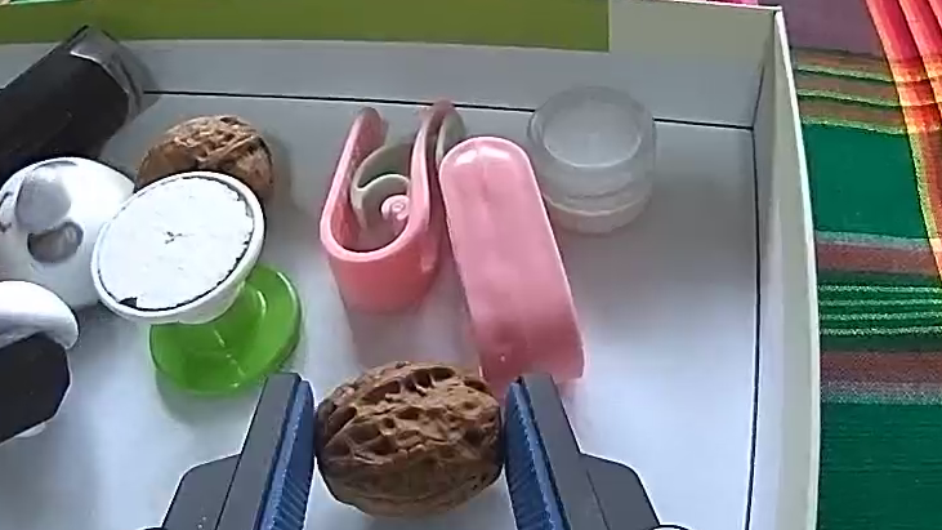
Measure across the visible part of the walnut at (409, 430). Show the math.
Actual span ≈ 2.4 cm
Edge pixels: (409, 363), (409, 515)
Span in the image = 515 − 363 = 152 px
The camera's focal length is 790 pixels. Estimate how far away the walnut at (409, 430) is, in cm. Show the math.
Depth = focal length × actual span ÷ span in the image = 790 × 2.4 ÷ 152 = 12.5 cm
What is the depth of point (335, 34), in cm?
19.0
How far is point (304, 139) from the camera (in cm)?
19.7
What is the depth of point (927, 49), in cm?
18.4
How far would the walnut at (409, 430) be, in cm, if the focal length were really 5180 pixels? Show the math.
Depth = focal length × actual span ÷ span in the image = 5180 × 2.4 ÷ 152 = 81.8 cm
